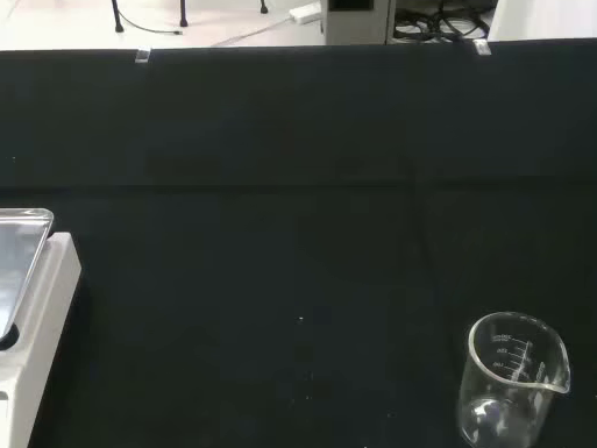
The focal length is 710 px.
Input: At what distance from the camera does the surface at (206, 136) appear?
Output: 0.879 m
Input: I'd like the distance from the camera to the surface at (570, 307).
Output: 0.669 m
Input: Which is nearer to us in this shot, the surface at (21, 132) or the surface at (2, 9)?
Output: the surface at (21, 132)
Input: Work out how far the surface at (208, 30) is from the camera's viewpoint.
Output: 2.766 m
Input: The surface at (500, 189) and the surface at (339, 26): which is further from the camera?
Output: the surface at (339, 26)
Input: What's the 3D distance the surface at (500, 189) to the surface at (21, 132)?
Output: 0.581 m
